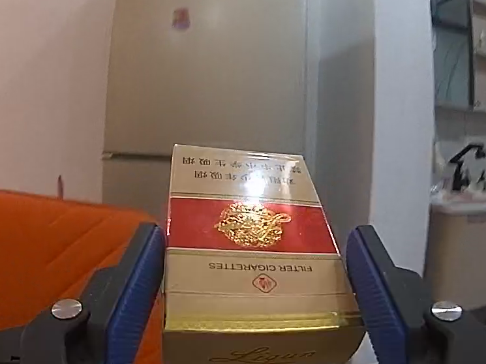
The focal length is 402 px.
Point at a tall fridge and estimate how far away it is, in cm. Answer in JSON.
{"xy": [212, 19], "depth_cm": 100.6}
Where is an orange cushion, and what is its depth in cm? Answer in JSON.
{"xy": [39, 255], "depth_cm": 46.3}
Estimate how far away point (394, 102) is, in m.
1.208
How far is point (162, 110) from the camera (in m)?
0.964
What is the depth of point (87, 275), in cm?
45.1
